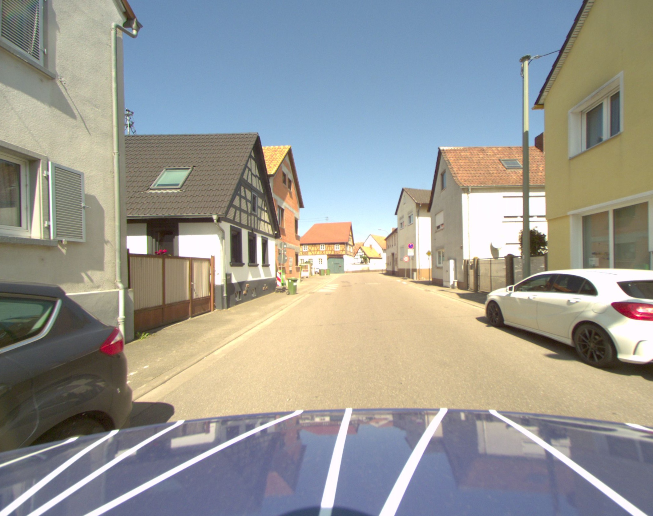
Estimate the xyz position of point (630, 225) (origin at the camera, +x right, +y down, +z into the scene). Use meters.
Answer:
(7.12, -0.77, 5.99)

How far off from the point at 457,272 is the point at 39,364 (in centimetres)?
1755

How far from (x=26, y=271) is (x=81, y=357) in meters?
3.47

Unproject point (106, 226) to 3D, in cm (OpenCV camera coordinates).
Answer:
(-411, -58, 569)

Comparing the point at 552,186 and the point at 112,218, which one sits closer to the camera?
the point at 112,218

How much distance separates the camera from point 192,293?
8869 millimetres

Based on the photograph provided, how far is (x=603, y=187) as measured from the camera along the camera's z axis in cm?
622

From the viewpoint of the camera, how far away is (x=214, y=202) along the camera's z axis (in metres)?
10.3

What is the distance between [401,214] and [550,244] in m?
26.0

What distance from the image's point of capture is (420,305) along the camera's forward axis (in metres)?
10.8

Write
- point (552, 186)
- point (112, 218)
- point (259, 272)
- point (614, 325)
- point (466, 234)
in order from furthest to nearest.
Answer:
1. point (466, 234)
2. point (259, 272)
3. point (552, 186)
4. point (112, 218)
5. point (614, 325)

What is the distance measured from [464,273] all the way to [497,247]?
7.32ft

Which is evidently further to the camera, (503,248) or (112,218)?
(503,248)

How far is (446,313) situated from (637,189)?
214 inches

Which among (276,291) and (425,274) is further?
(425,274)

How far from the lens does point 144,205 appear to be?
417 inches

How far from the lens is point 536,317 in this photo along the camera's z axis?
4939 millimetres

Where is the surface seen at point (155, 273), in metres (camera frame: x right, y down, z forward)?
(-4.21, 0.41, 7.37)

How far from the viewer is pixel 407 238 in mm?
31280

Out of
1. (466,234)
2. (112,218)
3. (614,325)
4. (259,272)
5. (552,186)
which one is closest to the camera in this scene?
(614,325)

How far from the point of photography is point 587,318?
12.6 feet

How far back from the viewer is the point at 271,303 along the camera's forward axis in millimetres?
13138

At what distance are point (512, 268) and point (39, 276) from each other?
43.0ft
